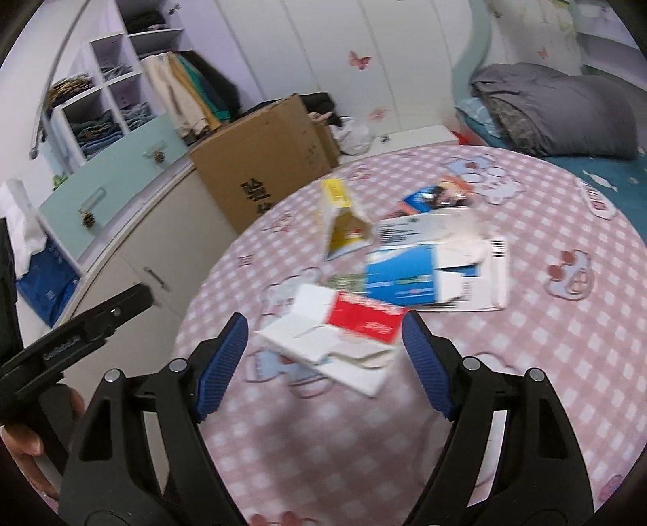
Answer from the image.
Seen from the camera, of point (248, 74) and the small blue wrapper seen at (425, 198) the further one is point (248, 74).
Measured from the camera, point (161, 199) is 0.771 m away.
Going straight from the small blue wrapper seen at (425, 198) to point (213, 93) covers 1.171 m.
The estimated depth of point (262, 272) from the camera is 0.286 m.
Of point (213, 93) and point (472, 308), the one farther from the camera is point (213, 93).
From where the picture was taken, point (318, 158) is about 1.021 m away.
